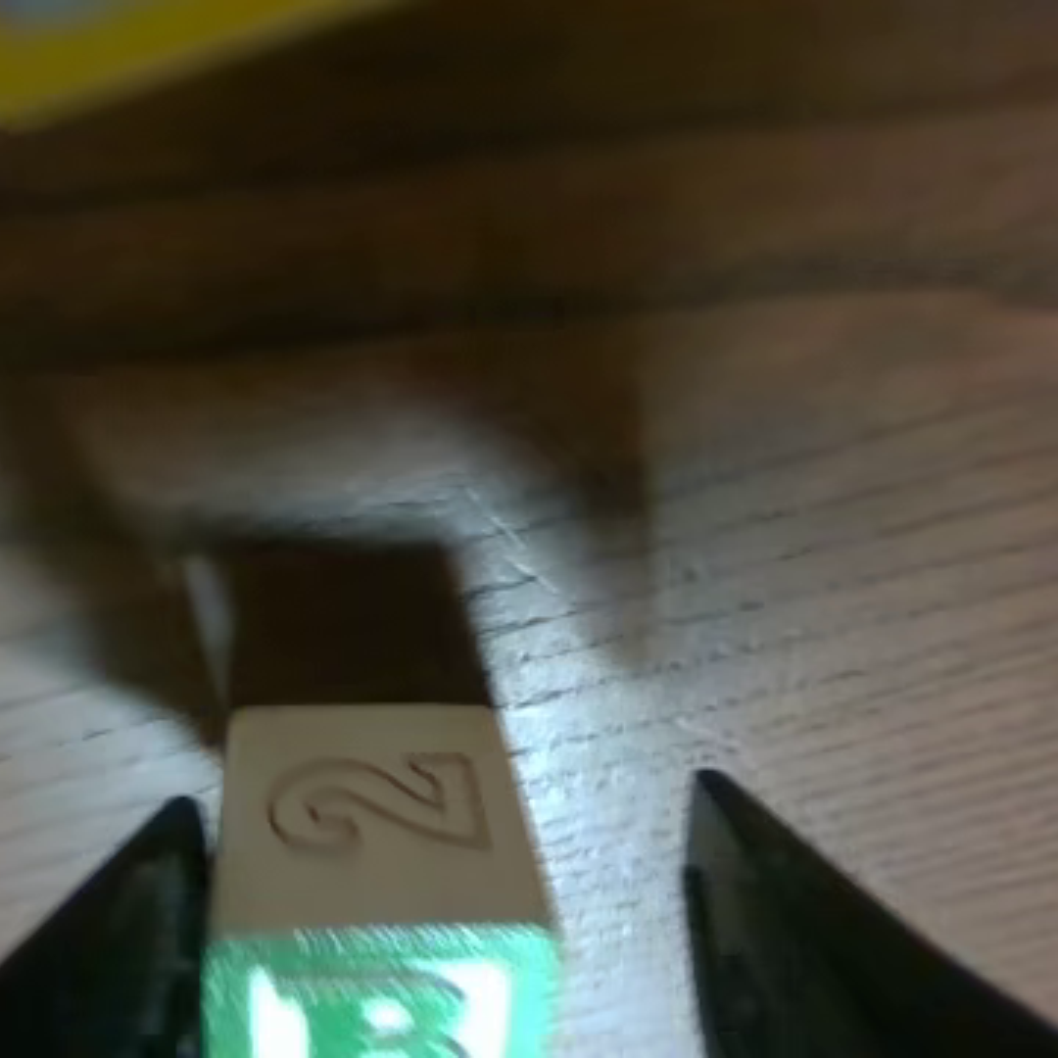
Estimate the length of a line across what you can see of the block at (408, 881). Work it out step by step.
Real size ≈ 3.0 cm
Endpoints: (216, 881), (542, 881)
Size in the image = 542 - 216 = 326 px
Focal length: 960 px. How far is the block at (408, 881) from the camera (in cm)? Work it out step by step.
Depth = focal length * real size / size in the image = 960 * 3.0 / 326 = 8.8 cm
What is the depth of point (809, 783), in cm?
11.8
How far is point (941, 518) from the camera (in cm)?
10.2
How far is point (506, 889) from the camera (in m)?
0.087
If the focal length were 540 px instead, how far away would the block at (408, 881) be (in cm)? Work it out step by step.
Depth = focal length * real size / size in the image = 540 * 3.0 / 326 = 5.0 cm
